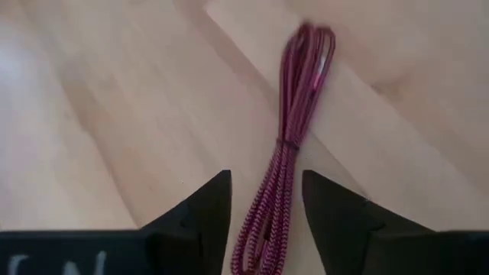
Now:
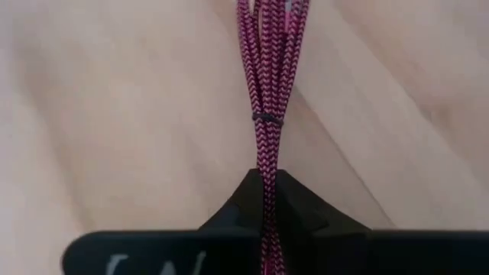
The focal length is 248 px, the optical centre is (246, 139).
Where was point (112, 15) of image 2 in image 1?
[138, 56]
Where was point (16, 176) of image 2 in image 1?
[89, 181]
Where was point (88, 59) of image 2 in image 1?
[125, 92]
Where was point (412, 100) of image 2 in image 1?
[369, 87]
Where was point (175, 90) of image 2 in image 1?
[188, 105]
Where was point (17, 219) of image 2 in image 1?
[93, 210]
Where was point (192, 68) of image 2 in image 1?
[198, 87]
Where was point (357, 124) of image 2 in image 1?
[326, 112]
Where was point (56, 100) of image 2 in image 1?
[108, 124]
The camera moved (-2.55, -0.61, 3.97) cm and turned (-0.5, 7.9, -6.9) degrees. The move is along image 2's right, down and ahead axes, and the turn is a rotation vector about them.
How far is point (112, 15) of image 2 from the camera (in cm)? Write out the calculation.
Match in image 1: (138, 56)
Lens distortion: small
Without the rotation = (138, 56) rotated by (0.5, -7.9, 6.9) degrees = (106, 32)
Parallax in y = 32 − 15 = 17 px
Pixels from centre = 32 − 139 = -107 px
Depth = (focal length × move down − pixels from centre × move ahead) / parallax = (248 × (-0.61) − (-107) × 3.97) / 17 = (-151.28 − (-424.79)) / 17 = 273.51 / 17 = 16.1 cm
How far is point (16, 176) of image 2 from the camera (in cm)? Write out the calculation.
Match in image 1: (89, 181)
Lens distortion: small
Without the rotation = (89, 181) rotated by (0.5, -7.9, 6.9) degrees = (32, 160)
Parallax in x = 32 − 16 = 16 px
Pixels from centre = 32 − 246 = -214 px
Depth = (focal length × move right − pixels from centre × move ahead) / parallax = (248 × (-2.55) − (-214) × 3.97) / 16 = (-632.4 − (-849.58)) / 16 = 217.18 / 16 = 13.6 cm
